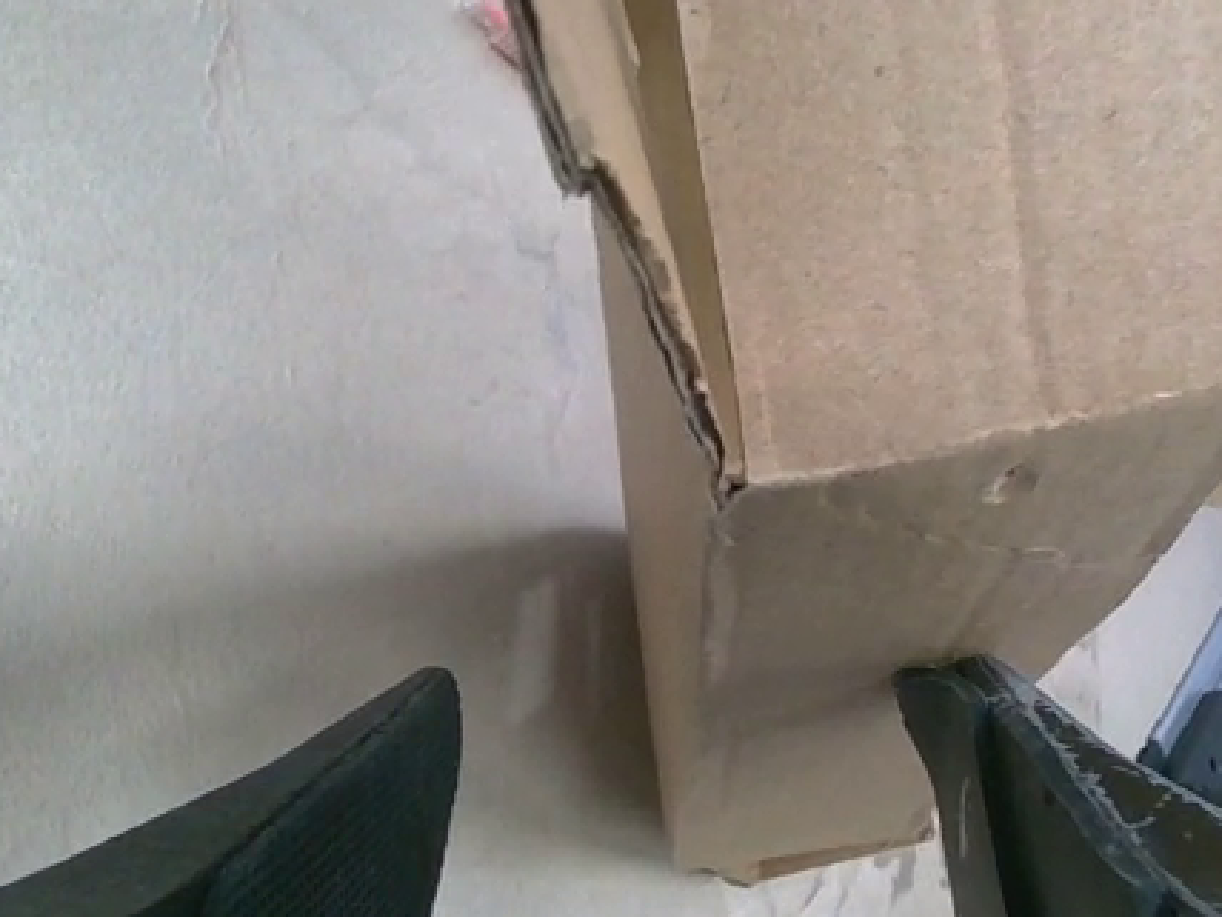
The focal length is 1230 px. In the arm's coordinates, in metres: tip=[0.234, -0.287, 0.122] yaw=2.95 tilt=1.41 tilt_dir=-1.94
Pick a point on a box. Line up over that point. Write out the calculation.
Box: at (1015, 275)
Where the gripper would land: (712, 680)
Error right in the picture ≈ -0.037 m (as if seen from straight overhead; perspective puts the point's pixel right of the landing spot)
Error up in the picture ≈ 0.006 m
Picture right, in the arm's axes = (cos(yaw), sin(yaw)) = (cos(2.95), sin(2.95)) = (-0.982, 0.190)
Picture up, in the arm's axes = (-sin(yaw), cos(yaw)) = (-0.190, -0.982)
Move = error right × picture right + error up × picture up = -0.037 × (-0.982, 0.190) + 0.006 × (-0.190, -0.982) = (0.035, -0.013) m
New position = tip + move = (0.234, -0.287) + (0.035, -0.013) = (0.269, -0.300) m
Length of the move = √(0.035² + (-0.013)²) = 0.037 m
Lined up to begin with (within 0.02 m)? 0.037 ≥ 0.02, so no
